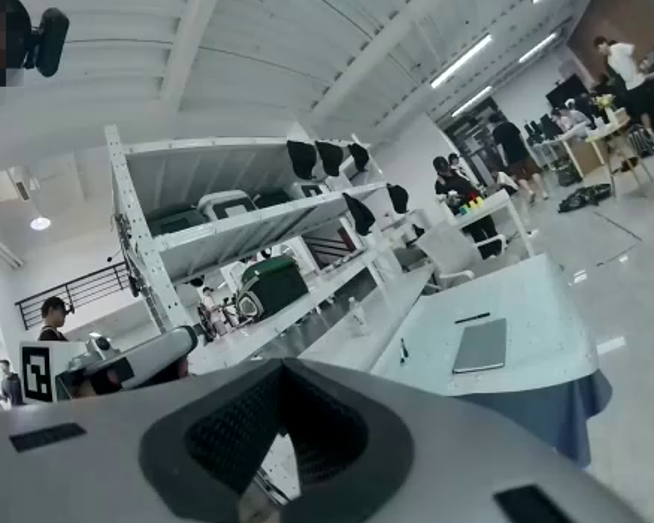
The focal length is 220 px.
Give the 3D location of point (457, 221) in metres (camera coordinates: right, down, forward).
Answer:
(1.371, -0.395, 2.231)

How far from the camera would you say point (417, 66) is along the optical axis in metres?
2.76

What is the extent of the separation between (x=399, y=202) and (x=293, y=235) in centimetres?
96.0

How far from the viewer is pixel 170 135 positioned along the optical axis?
1.55 metres

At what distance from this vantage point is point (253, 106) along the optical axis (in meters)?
2.00

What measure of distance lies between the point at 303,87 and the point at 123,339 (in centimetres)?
697.3

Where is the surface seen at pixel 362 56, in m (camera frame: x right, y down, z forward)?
(0.488, -2.292, 2.011)

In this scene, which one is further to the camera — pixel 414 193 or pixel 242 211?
pixel 414 193

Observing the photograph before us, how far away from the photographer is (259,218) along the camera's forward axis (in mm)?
875

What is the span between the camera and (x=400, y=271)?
7.914 ft

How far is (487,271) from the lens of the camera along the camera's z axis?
157.4 cm

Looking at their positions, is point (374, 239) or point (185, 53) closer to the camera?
point (185, 53)

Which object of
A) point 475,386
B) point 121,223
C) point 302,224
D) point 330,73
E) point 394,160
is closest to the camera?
point 475,386

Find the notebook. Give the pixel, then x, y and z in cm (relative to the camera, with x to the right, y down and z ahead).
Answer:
(478, 345), at (47.7, 26.1, 63.8)

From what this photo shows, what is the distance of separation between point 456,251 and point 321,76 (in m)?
2.32

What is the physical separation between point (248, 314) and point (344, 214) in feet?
5.36

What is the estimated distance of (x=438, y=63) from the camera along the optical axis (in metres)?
2.89

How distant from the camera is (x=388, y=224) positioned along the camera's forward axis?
18.353 ft
